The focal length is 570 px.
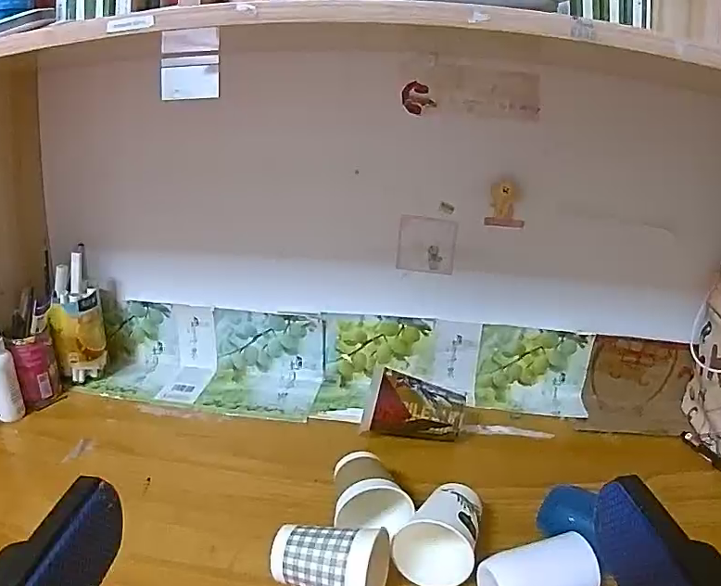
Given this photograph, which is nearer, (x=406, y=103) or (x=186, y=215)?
(x=406, y=103)

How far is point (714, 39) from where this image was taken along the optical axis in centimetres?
32.7

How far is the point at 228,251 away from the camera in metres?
0.731

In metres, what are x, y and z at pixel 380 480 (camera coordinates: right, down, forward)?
(0.018, 0.164, 0.479)

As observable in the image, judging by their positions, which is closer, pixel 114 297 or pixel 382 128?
pixel 382 128

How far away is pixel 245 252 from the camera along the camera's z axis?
72.9 cm

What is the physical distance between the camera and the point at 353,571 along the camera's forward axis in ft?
1.275

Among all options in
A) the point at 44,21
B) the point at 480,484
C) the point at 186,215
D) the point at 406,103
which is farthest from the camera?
the point at 186,215

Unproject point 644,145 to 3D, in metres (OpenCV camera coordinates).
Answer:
(0.347, -0.184, 0.621)

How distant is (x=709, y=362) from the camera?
62.7 centimetres

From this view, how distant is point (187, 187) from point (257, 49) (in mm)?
199

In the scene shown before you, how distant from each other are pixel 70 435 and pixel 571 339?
0.648m

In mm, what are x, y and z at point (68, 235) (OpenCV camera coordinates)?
(-424, -88, 749)

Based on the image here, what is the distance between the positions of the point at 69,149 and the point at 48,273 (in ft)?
0.574

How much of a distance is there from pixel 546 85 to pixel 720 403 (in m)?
0.442

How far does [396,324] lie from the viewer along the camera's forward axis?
73.7 cm

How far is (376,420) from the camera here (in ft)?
2.042

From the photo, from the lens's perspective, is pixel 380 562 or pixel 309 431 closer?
pixel 380 562

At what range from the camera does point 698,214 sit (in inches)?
25.07

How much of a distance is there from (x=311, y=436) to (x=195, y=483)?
0.153 metres

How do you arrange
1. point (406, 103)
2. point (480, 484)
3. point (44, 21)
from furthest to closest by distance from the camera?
point (406, 103)
point (480, 484)
point (44, 21)

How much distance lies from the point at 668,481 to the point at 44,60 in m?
0.971

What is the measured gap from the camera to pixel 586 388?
73.3 centimetres
